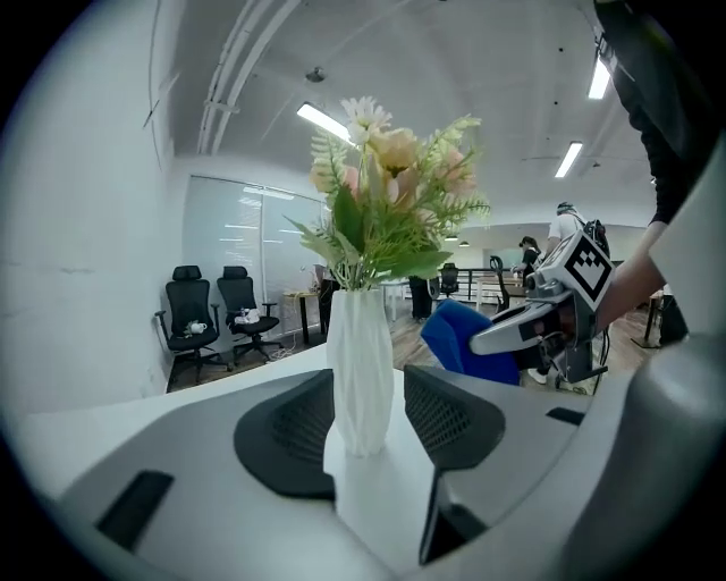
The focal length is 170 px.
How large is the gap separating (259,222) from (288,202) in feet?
2.06

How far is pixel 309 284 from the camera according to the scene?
2918 mm

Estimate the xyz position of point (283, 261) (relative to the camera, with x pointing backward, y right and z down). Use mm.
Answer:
(-2535, -1289, -427)

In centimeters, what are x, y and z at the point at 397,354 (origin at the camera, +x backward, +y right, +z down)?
(-195.3, 38.8, 78.8)

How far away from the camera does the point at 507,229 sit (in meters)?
3.69

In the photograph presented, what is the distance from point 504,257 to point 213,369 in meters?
6.50

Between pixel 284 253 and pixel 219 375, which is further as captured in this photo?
pixel 284 253

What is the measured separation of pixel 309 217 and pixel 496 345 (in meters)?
3.19

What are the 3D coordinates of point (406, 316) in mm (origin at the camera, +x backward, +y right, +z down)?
(-3535, 877, 579)

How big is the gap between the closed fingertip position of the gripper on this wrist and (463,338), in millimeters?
125

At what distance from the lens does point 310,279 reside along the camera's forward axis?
2.92 m

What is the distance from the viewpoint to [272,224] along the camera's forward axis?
236.1cm

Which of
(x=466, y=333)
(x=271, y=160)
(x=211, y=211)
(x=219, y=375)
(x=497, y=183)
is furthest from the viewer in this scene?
(x=497, y=183)

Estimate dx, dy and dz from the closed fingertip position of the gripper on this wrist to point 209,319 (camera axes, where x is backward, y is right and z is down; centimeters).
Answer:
(-144.5, -178.9, 30.0)

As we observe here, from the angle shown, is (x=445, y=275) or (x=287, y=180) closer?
(x=287, y=180)

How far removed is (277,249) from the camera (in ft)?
8.05

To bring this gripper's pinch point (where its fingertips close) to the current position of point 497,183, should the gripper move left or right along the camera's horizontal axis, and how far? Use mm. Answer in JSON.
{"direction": "right", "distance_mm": 3353}

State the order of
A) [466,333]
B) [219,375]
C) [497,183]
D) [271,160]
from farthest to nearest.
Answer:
[497,183], [271,160], [219,375], [466,333]

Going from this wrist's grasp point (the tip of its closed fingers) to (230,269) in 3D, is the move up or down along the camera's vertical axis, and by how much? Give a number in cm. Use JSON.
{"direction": "up", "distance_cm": 29.6}

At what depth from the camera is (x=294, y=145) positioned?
234.9 centimetres

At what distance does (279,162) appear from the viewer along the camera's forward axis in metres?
2.26

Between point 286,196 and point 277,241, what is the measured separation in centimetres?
77.1

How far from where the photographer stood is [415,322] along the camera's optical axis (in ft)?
10.08

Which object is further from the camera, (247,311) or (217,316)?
(247,311)

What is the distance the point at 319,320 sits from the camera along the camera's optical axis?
303.3cm

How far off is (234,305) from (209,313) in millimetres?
312

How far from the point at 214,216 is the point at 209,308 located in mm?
1187
